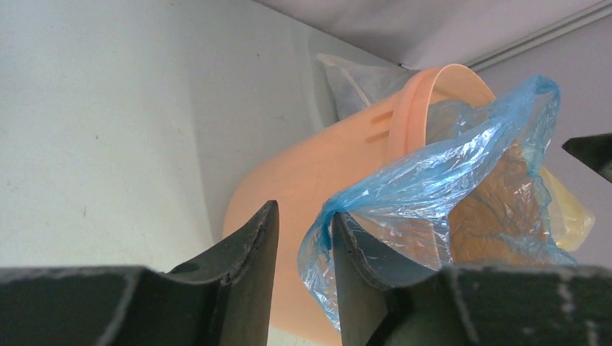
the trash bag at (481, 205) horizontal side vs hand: right
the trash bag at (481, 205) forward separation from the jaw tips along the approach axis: 0.078 m
